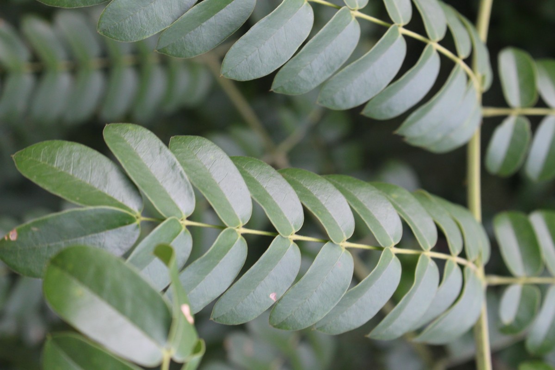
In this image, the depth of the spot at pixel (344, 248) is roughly 15.6 cm.
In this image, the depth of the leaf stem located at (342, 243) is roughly 15.6 cm.
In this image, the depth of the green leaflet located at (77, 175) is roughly 13.6 cm.
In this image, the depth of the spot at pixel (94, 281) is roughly 11.7 cm.
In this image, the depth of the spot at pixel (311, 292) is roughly 15.0 cm.
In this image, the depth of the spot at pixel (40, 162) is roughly 13.5 cm.
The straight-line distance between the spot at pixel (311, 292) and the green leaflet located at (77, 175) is 5.2 cm.
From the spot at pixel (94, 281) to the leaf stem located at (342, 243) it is 5.8 cm.
